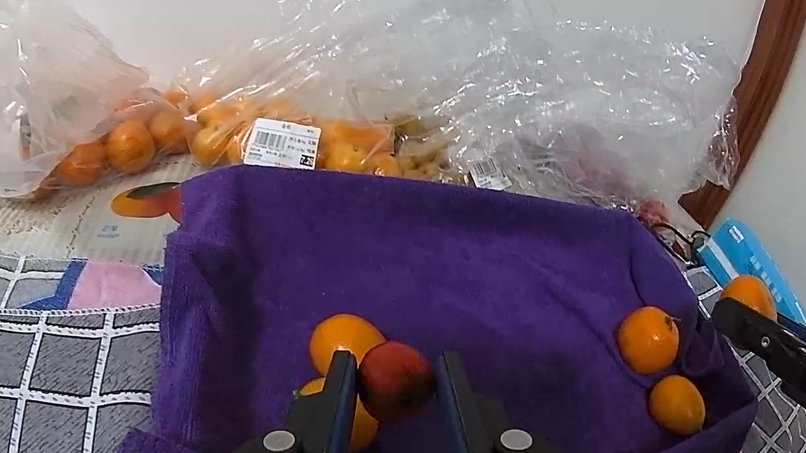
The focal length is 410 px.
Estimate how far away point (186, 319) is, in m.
0.145
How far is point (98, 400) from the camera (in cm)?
13.6
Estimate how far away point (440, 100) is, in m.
0.309
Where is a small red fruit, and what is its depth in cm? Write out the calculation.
Pixel: (396, 378)
Endpoints: (375, 347), (414, 413)
Size in pixels = sqrt((414 - 375)**2 + (413 - 347)**2) = 77 px
True size ~ 2.3 cm
Depth = focal length * true size / size in pixels = 410 * 2.3 / 77 = 12.2 cm
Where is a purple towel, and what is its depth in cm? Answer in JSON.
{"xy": [528, 286], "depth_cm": 26.2}
